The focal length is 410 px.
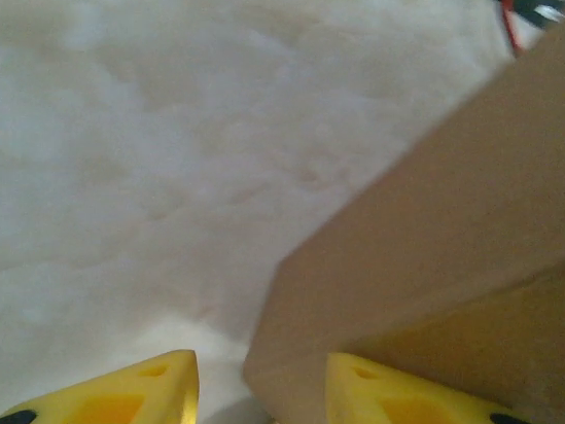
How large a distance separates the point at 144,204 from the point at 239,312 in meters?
0.061

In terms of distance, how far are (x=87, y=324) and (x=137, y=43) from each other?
0.414 feet

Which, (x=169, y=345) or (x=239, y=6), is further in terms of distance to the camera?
(x=239, y=6)

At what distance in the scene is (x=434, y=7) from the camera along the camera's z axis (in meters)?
0.291

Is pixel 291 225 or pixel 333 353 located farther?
pixel 291 225

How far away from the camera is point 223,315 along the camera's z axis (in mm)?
168

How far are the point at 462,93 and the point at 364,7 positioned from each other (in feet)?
0.282

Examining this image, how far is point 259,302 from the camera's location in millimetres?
176

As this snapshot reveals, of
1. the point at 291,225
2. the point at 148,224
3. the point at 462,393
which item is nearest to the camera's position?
the point at 462,393

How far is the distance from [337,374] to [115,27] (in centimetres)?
17.8

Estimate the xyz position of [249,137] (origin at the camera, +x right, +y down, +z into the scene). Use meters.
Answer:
(-0.016, -0.036, 0.197)

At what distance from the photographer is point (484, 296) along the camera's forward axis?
0.062 metres

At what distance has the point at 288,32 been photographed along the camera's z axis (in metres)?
0.226

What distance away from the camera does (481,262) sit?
6.6cm

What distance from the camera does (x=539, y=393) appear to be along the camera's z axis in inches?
2.52

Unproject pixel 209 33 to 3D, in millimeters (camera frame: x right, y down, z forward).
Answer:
(-37, -90, 204)

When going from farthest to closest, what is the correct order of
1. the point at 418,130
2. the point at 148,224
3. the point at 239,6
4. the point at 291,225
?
the point at 418,130 → the point at 239,6 → the point at 291,225 → the point at 148,224

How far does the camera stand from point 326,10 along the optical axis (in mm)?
244

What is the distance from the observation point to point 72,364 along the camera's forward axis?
13.9 centimetres

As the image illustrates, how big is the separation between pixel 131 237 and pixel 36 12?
0.346 feet

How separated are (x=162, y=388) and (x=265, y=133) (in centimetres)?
15.0

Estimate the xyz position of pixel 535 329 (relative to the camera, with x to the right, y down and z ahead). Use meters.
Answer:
(0.036, 0.017, 0.059)
